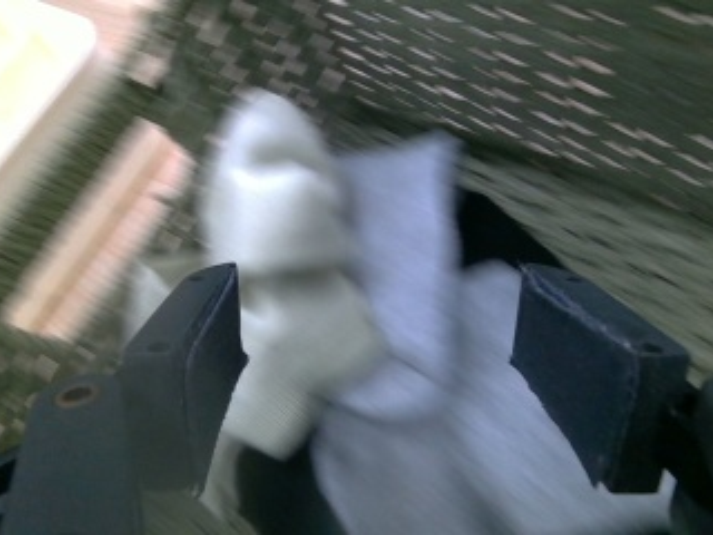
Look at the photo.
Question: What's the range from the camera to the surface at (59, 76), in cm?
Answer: 31.9

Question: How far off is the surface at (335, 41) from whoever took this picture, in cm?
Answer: 21.7

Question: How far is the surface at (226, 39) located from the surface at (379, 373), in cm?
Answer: 13.5

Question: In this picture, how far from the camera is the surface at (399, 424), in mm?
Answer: 183

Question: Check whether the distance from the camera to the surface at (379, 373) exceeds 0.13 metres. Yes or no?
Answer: yes

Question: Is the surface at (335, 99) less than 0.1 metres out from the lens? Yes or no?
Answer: no

